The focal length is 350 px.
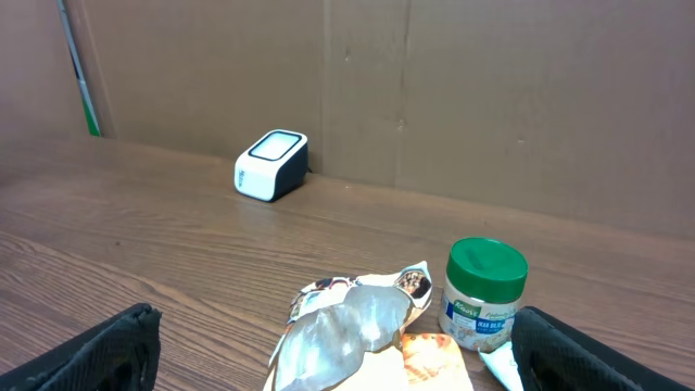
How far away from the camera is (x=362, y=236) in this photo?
1.622 feet

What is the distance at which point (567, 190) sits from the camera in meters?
0.545

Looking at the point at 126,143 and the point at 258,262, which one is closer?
the point at 258,262

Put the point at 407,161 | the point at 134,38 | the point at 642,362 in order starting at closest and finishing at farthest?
the point at 642,362 < the point at 407,161 < the point at 134,38

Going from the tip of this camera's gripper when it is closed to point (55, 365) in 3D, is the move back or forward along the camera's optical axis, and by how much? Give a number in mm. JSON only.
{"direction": "back", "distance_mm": 32}

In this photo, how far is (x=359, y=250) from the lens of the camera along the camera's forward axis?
0.463 m

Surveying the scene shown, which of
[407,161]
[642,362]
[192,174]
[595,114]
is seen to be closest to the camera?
[642,362]

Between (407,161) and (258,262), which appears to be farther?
(407,161)

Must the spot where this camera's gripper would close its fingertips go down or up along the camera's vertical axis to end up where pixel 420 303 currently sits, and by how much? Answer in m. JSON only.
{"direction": "down", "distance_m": 0.060}

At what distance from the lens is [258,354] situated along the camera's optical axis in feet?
1.013

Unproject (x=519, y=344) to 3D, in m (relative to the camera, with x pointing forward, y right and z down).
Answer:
(0.091, 0.046, 0.039)

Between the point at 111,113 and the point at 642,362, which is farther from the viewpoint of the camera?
the point at 111,113

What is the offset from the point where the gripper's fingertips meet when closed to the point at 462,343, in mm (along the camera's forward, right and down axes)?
(220, 106, 100)

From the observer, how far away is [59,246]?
455mm

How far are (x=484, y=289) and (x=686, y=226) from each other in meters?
0.437

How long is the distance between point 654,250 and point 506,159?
22.7cm

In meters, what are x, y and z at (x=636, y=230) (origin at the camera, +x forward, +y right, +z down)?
(0.524, 0.439, 0.055)

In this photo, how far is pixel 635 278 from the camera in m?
0.420

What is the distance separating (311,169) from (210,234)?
0.276 m

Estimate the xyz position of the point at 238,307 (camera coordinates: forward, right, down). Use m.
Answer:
(0.361, -0.109, 0.117)

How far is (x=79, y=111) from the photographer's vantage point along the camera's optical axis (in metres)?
0.996

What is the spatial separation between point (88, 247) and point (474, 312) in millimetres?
470

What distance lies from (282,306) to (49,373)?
1.037 feet

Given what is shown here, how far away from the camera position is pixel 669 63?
1.450ft

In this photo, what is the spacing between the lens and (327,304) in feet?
1.027

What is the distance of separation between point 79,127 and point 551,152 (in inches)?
46.61

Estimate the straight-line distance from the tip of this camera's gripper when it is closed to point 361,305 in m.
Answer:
0.219
